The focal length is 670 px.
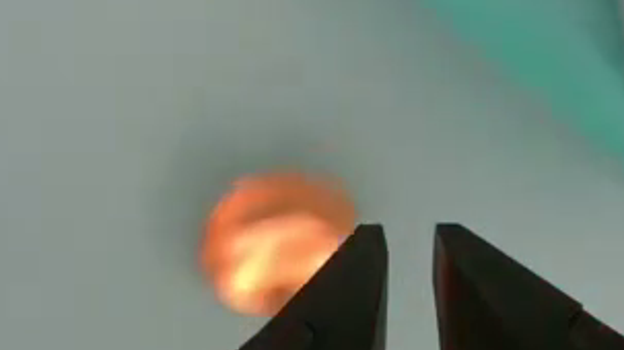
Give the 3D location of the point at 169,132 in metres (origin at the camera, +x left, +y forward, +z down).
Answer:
(0.048, 0.229, -0.015)

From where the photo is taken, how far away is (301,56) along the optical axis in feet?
0.76

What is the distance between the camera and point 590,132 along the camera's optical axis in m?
0.25

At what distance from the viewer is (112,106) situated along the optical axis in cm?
22.5

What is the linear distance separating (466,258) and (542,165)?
173mm

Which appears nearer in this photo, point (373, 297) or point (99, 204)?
point (373, 297)

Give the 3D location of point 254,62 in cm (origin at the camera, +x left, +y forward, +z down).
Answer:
(2.0, 23.0, -3.9)

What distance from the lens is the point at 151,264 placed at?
0.23 metres

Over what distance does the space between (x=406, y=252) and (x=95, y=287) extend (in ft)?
0.36

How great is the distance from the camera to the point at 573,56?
246 millimetres

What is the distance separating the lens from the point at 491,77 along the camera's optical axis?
243mm

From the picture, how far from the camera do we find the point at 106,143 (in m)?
0.23

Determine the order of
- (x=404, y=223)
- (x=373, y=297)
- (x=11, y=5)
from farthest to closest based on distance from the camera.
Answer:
(x=404, y=223) > (x=11, y=5) > (x=373, y=297)

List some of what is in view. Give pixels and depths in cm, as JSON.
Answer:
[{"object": "copper bowl", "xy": [272, 235], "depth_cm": 21.8}]

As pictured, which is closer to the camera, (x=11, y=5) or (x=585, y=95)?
(x=11, y=5)

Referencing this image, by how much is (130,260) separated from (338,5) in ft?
0.37

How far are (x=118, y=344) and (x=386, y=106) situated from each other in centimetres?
12.4

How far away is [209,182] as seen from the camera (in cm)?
23.3
